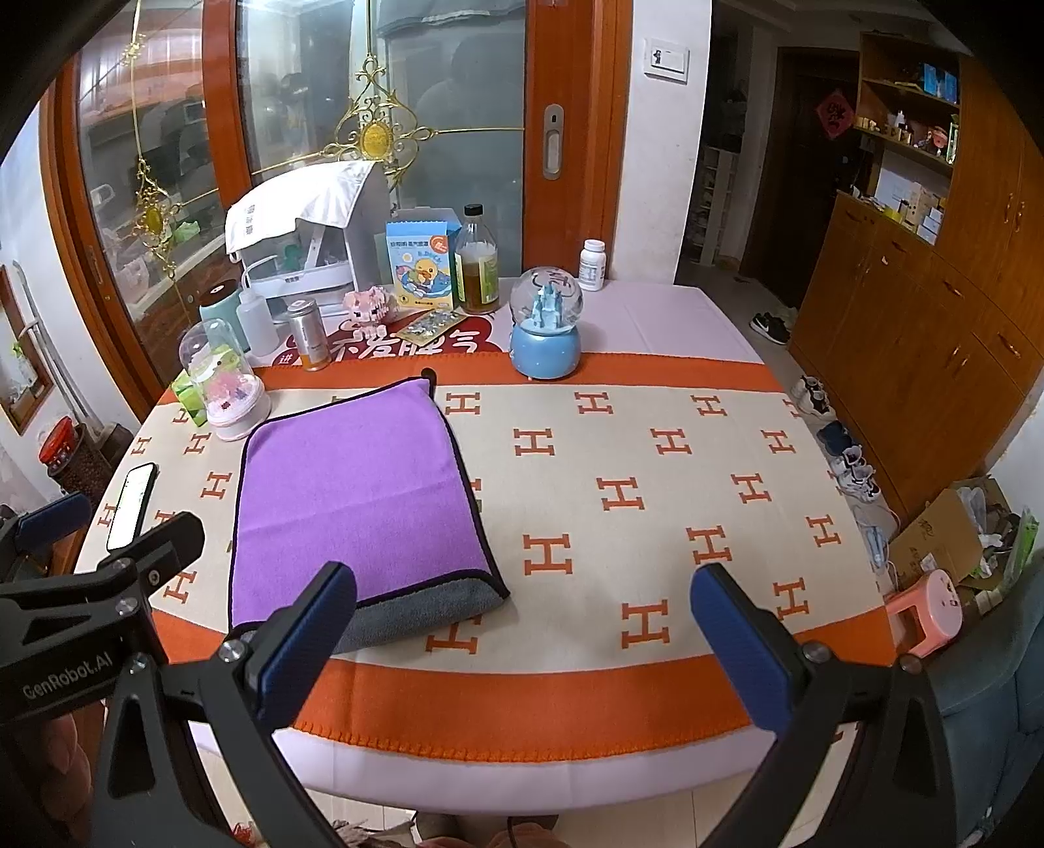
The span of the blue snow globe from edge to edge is 3.4 inches.
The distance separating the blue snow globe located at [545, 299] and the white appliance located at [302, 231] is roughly 18.8 inches.
